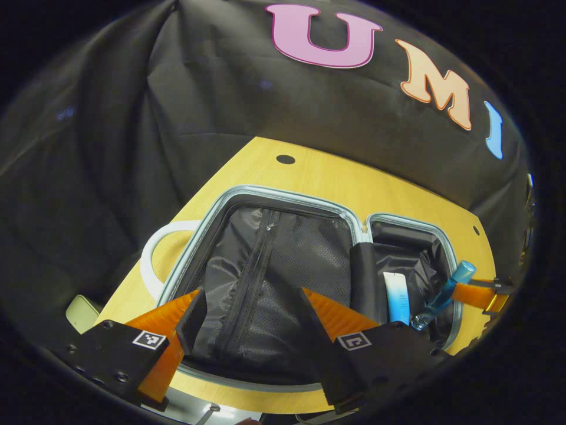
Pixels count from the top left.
the point at (186, 102) vs the point at (167, 297) depth delta (inches): 12.7
extra camera distance the point at (315, 136) compared to the point at (363, 290) (inches): 13.9
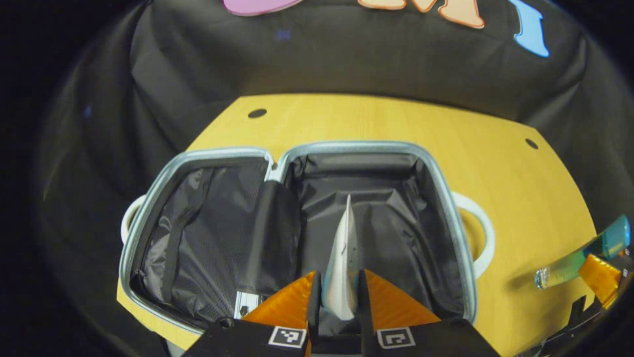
the point at (374, 110) vs the point at (456, 237) depth delta (inches): 13.1
extra camera distance the point at (278, 45) compared to the flat white tube located at (344, 263) (inches): 13.4
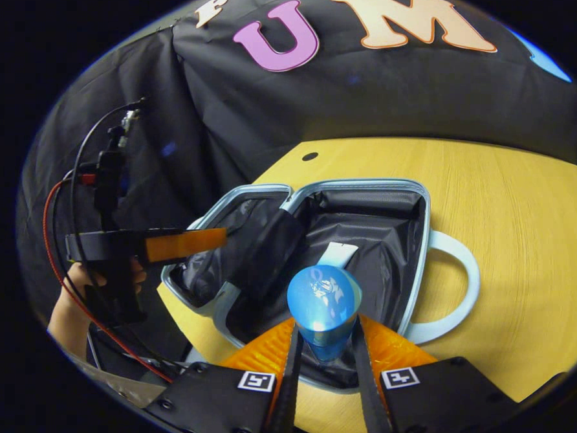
extra camera distance the point at (157, 279) compared to the suitcase located at (358, 204) (inches): 21.9
